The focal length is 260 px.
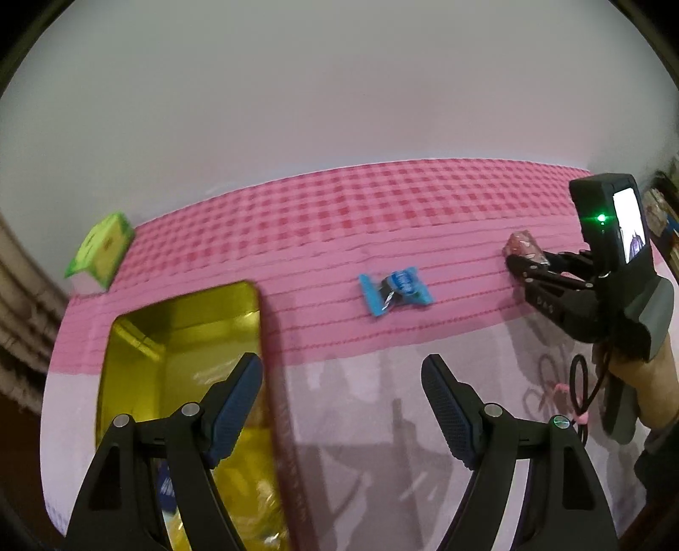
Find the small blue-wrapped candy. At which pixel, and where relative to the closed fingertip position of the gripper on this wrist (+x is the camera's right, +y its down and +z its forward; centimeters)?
(397,293), offset (4.8, -3.0, 8.5)

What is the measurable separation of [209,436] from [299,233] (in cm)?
26.0

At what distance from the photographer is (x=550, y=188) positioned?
31.9 cm

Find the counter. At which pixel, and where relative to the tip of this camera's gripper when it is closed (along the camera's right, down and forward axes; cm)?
(361, 382), offset (1.6, 3.8, 5.9)

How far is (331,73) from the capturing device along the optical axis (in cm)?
26.4

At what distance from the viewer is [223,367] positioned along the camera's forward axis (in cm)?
20.5

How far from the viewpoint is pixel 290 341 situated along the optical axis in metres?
0.217

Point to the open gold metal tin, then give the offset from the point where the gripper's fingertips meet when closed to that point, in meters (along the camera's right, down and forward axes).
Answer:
(178, 339), offset (-0.163, 0.019, 0.094)

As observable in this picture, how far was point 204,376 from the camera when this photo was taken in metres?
0.201

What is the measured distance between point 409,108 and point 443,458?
0.424 m

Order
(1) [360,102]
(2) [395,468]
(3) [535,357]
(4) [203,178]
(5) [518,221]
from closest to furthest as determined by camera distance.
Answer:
(2) [395,468] → (3) [535,357] → (5) [518,221] → (1) [360,102] → (4) [203,178]

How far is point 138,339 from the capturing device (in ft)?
0.709

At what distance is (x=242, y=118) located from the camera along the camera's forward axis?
0.297 meters

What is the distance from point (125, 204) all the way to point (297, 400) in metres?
0.467

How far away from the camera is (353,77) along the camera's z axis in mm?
272

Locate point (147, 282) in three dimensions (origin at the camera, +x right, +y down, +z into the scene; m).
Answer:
(-0.263, -0.007, 0.286)

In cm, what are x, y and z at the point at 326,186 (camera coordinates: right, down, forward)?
(-2.0, -14.3, 35.3)

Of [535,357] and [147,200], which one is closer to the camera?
[535,357]

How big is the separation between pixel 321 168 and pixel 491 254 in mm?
277

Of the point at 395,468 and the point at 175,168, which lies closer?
the point at 395,468
